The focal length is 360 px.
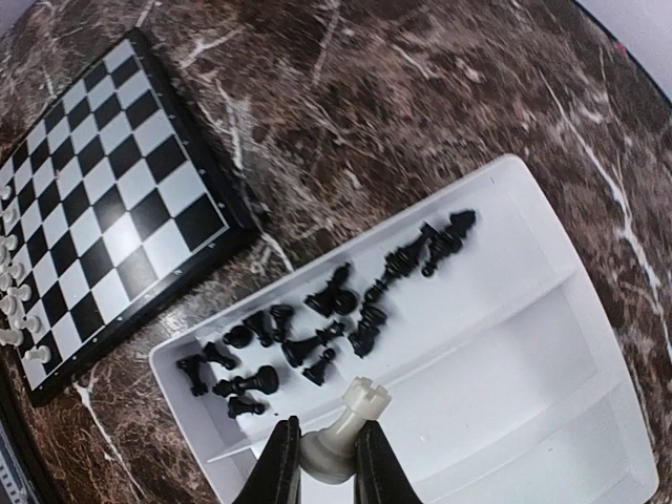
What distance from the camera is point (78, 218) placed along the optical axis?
25.7 centimetres

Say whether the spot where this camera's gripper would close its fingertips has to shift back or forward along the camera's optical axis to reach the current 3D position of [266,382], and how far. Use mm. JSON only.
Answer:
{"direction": "forward", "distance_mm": 118}

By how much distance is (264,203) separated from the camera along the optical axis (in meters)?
0.249

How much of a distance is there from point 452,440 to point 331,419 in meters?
0.081

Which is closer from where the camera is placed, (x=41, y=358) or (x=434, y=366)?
(x=434, y=366)

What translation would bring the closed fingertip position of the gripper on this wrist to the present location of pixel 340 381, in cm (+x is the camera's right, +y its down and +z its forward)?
(0.9, 3.0, 12.6)

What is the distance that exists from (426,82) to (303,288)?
0.178 m

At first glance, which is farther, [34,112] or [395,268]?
[34,112]

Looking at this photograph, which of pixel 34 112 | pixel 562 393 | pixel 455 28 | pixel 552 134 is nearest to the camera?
pixel 562 393

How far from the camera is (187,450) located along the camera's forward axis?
22.9 centimetres

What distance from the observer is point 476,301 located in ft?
0.702

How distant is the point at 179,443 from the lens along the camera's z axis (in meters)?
0.231

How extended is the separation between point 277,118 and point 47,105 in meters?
0.311

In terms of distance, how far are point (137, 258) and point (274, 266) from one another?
105 mm

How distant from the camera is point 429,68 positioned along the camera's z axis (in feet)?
0.813

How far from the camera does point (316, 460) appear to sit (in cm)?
7.5

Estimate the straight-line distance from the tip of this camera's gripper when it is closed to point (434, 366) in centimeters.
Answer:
13.8

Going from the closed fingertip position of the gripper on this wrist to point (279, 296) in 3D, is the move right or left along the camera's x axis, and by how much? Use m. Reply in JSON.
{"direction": "left", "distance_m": 0.030}

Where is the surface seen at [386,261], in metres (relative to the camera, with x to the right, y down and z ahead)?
(0.037, 0.006, 0.217)

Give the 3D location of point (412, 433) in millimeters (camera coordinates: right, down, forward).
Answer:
(55, 116, 207)

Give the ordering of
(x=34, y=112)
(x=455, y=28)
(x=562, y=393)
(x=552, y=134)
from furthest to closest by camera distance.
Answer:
(x=34, y=112), (x=455, y=28), (x=552, y=134), (x=562, y=393)

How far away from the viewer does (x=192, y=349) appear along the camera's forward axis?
0.232 m

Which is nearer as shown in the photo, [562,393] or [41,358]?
[562,393]

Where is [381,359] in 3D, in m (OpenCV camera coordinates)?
(0.035, 0.067, 0.218)

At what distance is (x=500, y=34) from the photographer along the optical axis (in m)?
0.244

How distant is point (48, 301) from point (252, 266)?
0.197m

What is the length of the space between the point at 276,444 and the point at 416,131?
0.225 metres
